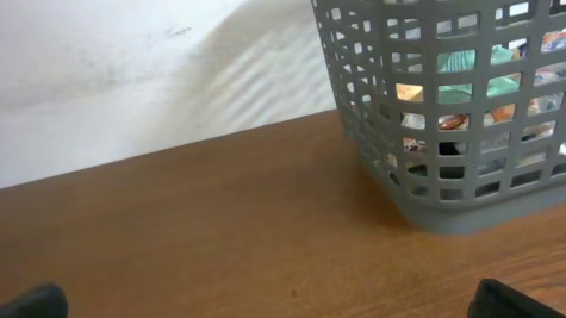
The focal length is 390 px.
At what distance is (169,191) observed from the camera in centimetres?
50.9

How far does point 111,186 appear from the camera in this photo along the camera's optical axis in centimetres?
54.9

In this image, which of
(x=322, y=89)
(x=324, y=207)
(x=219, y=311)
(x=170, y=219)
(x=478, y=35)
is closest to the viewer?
(x=478, y=35)

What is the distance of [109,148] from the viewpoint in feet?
2.01

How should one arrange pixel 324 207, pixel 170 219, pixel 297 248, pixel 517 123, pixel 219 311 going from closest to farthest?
pixel 517 123
pixel 219 311
pixel 297 248
pixel 324 207
pixel 170 219

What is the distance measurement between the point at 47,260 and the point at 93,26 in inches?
12.39

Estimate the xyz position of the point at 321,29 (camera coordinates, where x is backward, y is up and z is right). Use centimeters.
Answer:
(-40.7, 13.6, 4.0)

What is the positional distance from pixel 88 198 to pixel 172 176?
11.7 cm

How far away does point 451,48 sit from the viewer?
9.38 inches

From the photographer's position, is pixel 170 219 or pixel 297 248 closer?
pixel 297 248

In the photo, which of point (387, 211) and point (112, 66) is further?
point (112, 66)

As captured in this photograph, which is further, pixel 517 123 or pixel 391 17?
pixel 517 123

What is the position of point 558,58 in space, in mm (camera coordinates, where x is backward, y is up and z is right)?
(-253, 66, 180)

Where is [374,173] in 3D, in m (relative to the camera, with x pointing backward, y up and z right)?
(-0.425, -0.016, 0.101)

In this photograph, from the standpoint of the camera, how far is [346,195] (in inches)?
16.76

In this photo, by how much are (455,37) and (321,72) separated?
0.38 m

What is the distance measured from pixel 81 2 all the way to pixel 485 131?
517mm

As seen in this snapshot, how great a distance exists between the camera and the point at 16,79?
547 millimetres

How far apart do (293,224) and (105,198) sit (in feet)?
0.92

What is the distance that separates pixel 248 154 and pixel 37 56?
0.32 meters

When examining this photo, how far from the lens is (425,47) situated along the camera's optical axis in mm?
244

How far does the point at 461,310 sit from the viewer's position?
0.296 ft

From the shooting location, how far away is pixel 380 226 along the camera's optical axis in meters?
0.37
